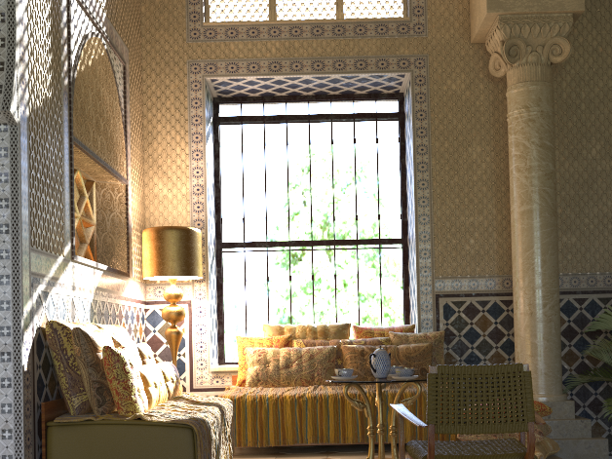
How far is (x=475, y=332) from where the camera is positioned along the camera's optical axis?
11539 millimetres

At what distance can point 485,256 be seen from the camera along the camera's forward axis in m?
11.7

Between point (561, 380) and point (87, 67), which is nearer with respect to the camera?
point (87, 67)

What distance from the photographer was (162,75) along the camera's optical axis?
12.0 metres

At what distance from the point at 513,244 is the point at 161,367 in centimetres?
486

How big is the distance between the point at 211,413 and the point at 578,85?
23.3ft

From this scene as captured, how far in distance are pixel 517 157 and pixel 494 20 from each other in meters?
1.76

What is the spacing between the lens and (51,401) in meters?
7.11

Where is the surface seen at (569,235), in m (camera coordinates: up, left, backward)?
(-0.08, -3.57, -11.69)

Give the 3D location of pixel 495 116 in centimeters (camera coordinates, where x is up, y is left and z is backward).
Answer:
(153, -258, -1191)

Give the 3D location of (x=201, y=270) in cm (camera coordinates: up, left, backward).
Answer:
(-52, 132, -1087)

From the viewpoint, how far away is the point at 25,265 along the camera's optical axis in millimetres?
6886

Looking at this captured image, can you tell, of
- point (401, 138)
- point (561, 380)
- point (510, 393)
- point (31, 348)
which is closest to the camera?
point (510, 393)

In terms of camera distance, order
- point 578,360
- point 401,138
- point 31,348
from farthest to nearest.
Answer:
point 401,138 → point 578,360 → point 31,348

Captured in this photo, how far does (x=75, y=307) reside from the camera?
27.0 feet

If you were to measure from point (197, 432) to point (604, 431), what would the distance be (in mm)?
6729

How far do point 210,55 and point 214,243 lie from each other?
8.54 feet

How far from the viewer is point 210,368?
37.6 ft

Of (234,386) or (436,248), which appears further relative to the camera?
(436,248)

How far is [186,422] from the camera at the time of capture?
688 cm

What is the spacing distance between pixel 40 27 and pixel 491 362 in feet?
23.2

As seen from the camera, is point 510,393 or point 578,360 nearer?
point 510,393

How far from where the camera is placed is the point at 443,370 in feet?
16.9
